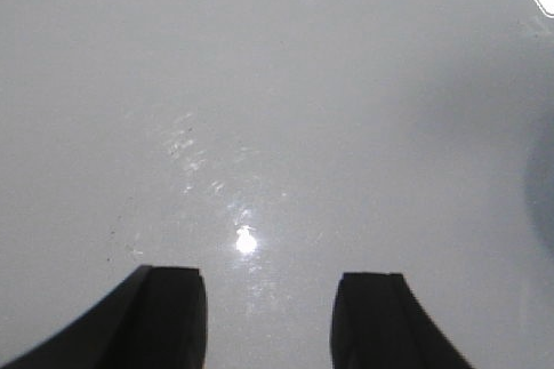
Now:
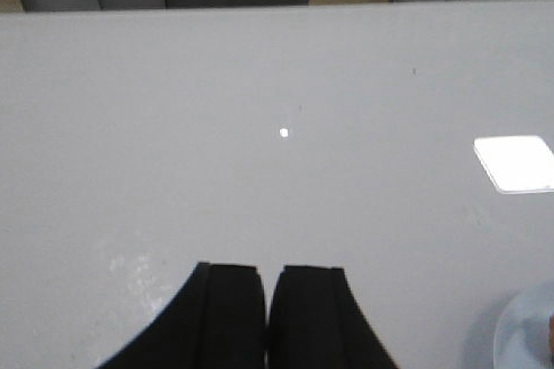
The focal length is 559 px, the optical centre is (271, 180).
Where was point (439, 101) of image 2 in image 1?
out of view
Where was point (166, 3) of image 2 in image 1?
out of view
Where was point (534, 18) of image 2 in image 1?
out of view
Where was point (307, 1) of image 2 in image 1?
out of view
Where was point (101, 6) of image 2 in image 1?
out of view
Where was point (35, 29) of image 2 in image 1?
out of view
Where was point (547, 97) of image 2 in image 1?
out of view
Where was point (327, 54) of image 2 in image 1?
out of view
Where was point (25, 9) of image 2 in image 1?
out of view
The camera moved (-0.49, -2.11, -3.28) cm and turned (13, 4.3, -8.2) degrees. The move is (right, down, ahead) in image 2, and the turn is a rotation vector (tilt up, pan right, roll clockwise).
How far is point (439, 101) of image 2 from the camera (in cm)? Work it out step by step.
Match in image 1: out of view, so can't triangulate
Depth ≈ 64.8 cm
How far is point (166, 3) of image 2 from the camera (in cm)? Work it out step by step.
Match in image 1: out of view, so can't triangulate
Depth ≈ 106.2 cm
